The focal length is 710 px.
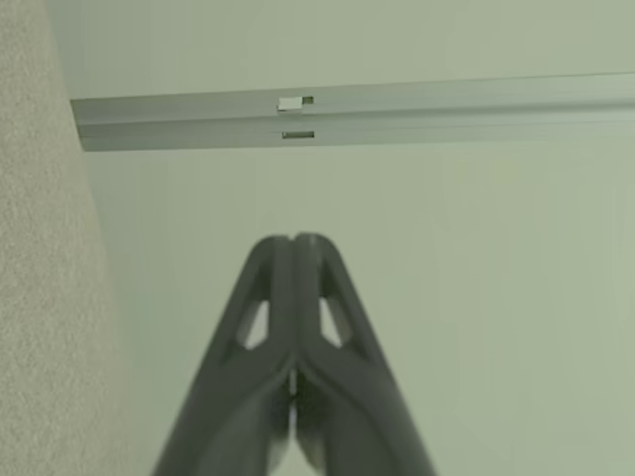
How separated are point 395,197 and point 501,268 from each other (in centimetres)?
15.1

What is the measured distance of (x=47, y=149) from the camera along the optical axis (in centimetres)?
34.4

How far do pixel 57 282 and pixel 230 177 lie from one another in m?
0.431

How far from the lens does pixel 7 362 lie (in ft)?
0.950

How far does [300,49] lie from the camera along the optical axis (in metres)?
0.676

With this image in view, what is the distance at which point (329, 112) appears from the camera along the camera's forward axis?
71.6cm

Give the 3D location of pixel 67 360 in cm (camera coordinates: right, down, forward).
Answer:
(-12.8, 6.4, 35.7)

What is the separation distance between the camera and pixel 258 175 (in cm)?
76.5

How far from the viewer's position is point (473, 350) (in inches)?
34.67

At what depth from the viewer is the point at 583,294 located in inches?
32.68

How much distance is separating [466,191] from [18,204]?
1.783ft

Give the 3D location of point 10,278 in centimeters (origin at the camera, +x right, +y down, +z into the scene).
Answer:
(-13.1, 1.8, 29.5)

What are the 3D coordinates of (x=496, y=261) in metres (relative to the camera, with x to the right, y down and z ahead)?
(0.201, 0.026, 0.809)

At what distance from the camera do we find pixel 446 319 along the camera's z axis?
2.805ft

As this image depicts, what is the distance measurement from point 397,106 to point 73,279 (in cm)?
42.7

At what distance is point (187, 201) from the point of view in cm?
78.7
